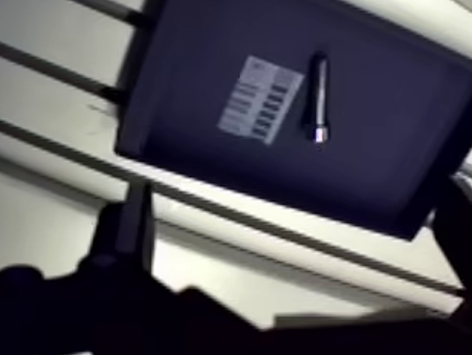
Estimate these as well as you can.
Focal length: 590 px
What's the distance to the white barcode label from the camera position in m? Roughly 0.345 meters from the viewpoint.
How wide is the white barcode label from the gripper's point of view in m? I'd estimate 0.036 meters.
